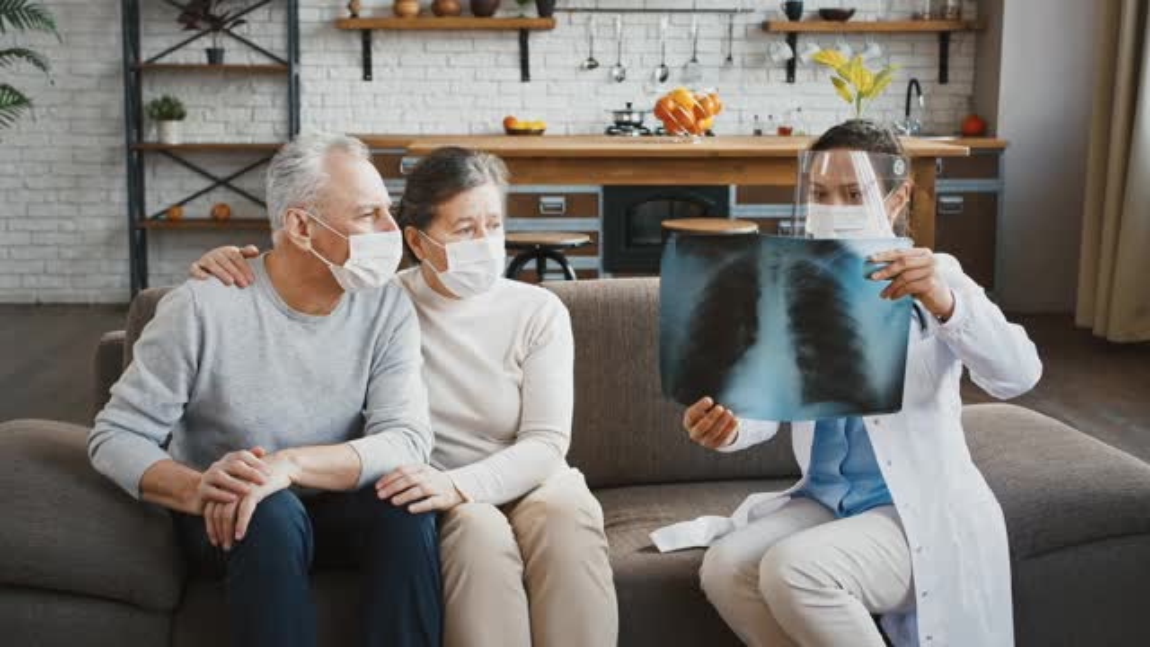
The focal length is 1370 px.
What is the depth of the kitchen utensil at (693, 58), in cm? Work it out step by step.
Endpoints: (692, 20), (695, 82)
Real span ≈ 33.5 cm
Span in the image = √((695 - 692)² + (82 - 20)²) = 62 px
Depth = focal length × real span / span in the image = 1370 × 33.5 / 62 = 740.2 cm
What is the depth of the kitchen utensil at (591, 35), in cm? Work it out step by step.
Endpoints: (590, 17), (582, 70)
Real span ≈ 29.2 cm
Span in the image = √((590 - 582)² + (70 - 17)²) = 54 px
Depth = focal length × real span / span in the image = 1370 × 29.2 / 54 = 740.8 cm
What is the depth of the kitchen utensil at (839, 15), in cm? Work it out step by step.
Endpoints: (817, 12), (854, 14)
Real span ≈ 19.7 cm
Span in the image = √((854 - 817)² + (14 - 12)²) = 37 px
Depth = focal length × real span / span in the image = 1370 × 19.7 / 37 = 729.4 cm
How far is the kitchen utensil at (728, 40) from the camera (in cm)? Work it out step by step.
Endpoints: (729, 14), (729, 66)
Real span ≈ 28.1 cm
Span in the image = 66 - 14 = 52 px
Depth = focal length × real span / span in the image = 1370 × 28.1 / 52 = 740.3 cm
